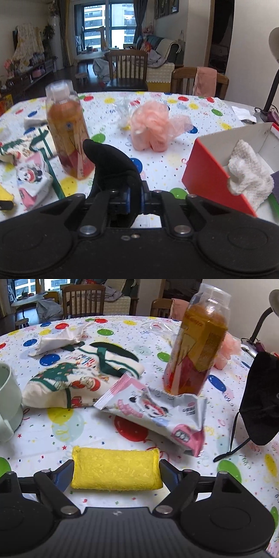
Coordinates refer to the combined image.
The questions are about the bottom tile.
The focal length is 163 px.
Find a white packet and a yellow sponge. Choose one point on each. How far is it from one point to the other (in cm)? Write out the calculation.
White packet: pixel (60, 339), depth ≈ 27.8 cm
Yellow sponge: pixel (116, 471), depth ≈ 13.3 cm
Difference across the image ≈ 23.4 cm
Depth difference = 27.8 - 13.3 = 14.5 cm
Distance = sqrt(difference across the image^2 + depth difference^2) = sqrt(23.4^2 + 14.5^2) = 27.5 cm
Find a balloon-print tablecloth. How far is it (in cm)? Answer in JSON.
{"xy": [75, 431], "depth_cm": 19.5}
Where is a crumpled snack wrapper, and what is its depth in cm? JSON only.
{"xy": [153, 411], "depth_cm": 18.2}
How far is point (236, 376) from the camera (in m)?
0.331
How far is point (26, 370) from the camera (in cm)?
26.4
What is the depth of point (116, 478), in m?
0.130
